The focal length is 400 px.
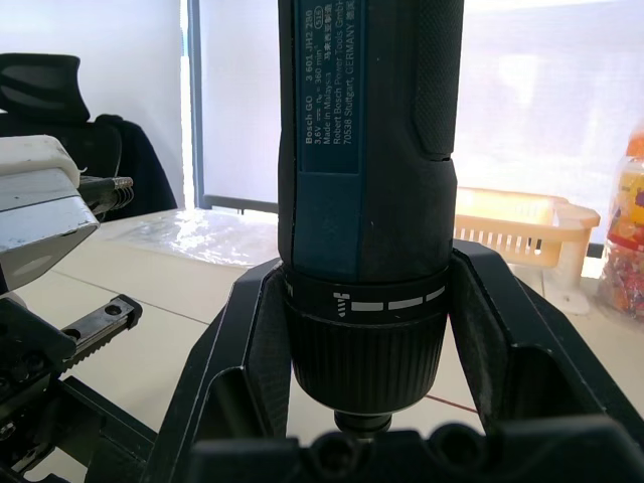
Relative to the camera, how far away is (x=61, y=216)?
0.093 metres

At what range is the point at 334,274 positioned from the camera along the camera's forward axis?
0.260ft

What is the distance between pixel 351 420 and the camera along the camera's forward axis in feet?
0.310

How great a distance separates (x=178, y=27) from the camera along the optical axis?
938mm

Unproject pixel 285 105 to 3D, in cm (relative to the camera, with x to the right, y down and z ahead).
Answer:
(-0.7, -2.6, 7.7)

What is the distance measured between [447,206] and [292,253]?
3.3 cm

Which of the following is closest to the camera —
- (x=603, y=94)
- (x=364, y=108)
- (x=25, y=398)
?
(x=364, y=108)

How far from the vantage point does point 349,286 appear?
0.257ft

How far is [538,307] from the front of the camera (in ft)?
0.220

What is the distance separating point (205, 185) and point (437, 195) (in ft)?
3.410

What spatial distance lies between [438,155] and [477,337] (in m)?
0.035

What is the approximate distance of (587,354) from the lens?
6.2 cm

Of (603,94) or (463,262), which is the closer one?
(463,262)

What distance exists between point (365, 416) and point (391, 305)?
0.117 ft

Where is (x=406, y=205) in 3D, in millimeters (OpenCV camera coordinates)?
(16, -6, 75)

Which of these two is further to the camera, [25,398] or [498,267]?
[25,398]

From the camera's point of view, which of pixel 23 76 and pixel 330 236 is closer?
pixel 330 236

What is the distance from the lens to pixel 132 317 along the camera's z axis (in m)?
0.166

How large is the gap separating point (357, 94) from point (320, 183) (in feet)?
0.058

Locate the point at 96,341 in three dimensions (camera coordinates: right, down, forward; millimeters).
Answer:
(-83, 38, 142)

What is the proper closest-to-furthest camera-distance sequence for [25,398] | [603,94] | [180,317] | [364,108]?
[364,108] → [25,398] → [180,317] → [603,94]

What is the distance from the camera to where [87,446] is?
0.417ft
